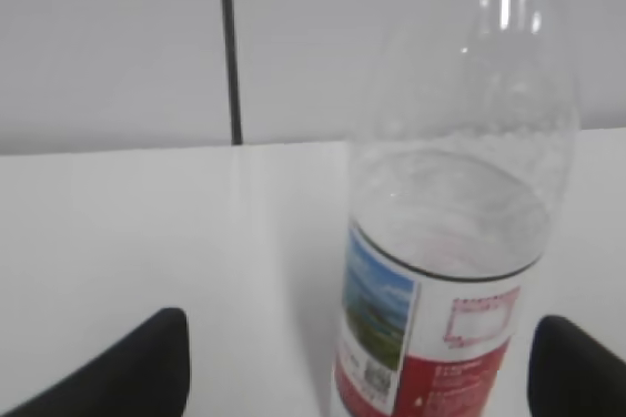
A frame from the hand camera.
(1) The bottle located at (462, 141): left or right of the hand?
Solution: right
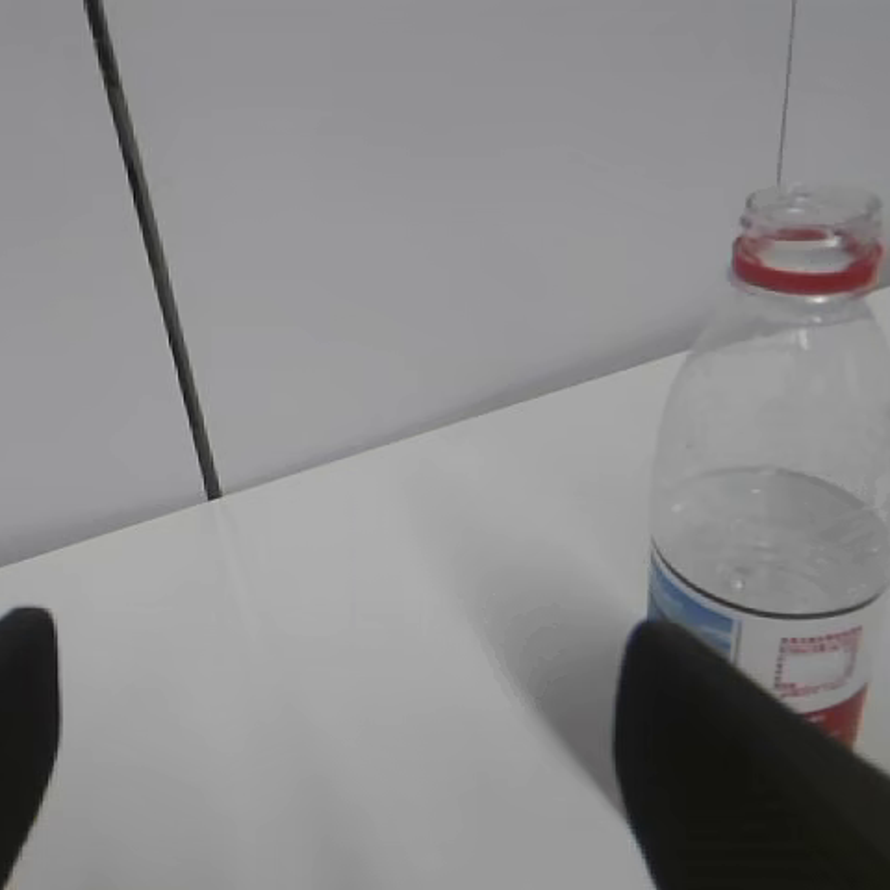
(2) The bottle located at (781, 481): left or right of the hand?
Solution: right
